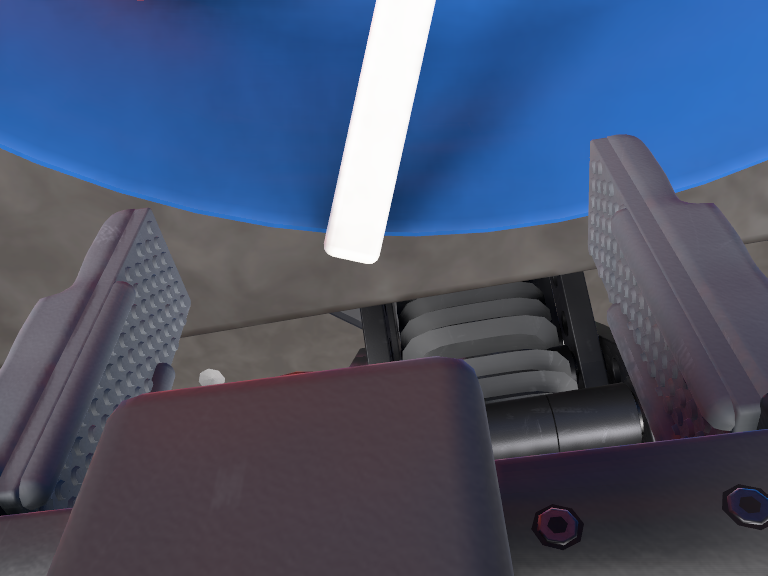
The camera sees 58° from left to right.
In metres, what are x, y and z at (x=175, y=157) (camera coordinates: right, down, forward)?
(-0.060, -0.037, 0.200)

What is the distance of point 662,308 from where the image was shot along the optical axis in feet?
0.340

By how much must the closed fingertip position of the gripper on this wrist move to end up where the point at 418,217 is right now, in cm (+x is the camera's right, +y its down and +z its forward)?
(1.2, -0.7, 4.9)

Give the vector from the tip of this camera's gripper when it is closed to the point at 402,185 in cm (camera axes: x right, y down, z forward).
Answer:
(0.8, -1.7, 5.4)

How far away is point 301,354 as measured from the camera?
55.69 inches

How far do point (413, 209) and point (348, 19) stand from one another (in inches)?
3.29

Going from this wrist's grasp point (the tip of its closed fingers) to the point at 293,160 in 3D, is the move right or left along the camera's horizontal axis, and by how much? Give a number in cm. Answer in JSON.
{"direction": "left", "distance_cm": 2.5}

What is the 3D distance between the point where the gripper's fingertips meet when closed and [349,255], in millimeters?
38

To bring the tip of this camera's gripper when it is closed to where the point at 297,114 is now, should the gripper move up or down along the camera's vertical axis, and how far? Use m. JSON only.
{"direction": "up", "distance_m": 0.041}

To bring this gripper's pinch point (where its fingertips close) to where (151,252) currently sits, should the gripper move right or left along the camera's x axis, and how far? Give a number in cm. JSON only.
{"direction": "left", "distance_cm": 4.8}

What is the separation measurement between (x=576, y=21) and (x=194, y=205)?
144 millimetres

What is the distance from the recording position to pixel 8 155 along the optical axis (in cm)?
32.5

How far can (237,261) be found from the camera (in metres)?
0.372

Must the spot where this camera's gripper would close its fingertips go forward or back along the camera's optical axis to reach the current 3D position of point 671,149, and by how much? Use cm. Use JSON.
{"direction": "forward", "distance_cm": 4.9}

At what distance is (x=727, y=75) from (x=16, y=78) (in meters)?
0.205

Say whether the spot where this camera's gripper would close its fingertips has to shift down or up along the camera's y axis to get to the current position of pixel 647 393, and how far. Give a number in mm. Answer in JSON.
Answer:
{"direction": "down", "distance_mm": 32}

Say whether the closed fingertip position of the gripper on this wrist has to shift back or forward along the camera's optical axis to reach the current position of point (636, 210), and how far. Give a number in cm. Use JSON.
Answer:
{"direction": "back", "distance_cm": 3.6}

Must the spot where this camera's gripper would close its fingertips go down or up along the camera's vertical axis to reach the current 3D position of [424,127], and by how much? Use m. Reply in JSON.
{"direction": "up", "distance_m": 0.038}

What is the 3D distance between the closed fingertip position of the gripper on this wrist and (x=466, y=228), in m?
0.056

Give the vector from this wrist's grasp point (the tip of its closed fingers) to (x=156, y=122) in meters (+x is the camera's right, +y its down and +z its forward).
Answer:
(-0.064, -0.034, 0.046)
